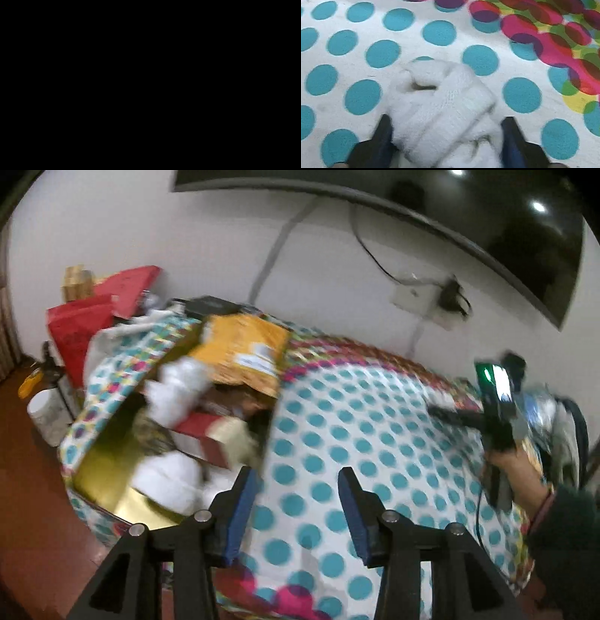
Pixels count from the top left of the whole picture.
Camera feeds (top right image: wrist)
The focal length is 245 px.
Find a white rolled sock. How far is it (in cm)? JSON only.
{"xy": [448, 128], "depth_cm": 9.2}
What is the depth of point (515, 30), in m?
0.170
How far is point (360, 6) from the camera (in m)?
0.185
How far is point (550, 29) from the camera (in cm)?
17.2
